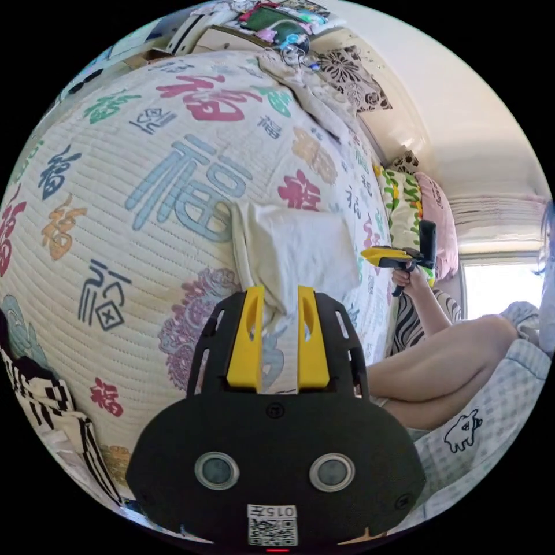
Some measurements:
Which would the camera see as farther away: the spot at [422, 258] or the spot at [226, 332]?
[A] the spot at [422, 258]
[B] the spot at [226, 332]
A
How far does the camera sit from the spot at [150, 232]?
[A] 75 mm
[B] 199 mm
[C] 122 mm
[D] 46 mm
C
Tell me the distance from the viewpoint to the spot at [328, 353].
[A] 50 mm
[B] 35 mm
[C] 71 mm
C
How far from the camera would you say the spot at [148, 325] is?
[A] 62 mm
[B] 225 mm
[C] 430 mm
[D] 118 mm
D
How far away from the viewer does the spot at [197, 182] sit?
[A] 58 mm
[B] 35 mm
[C] 153 mm
[D] 94 mm
C
